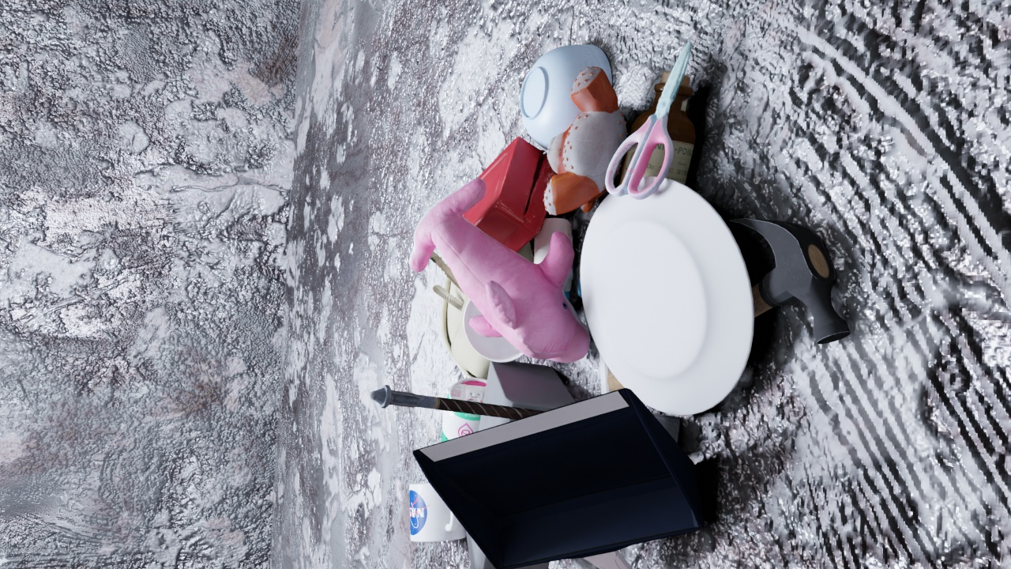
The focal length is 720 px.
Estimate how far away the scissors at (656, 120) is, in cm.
71.8
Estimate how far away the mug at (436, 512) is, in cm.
119.2
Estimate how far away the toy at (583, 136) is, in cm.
83.1
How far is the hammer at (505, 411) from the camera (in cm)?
72.7
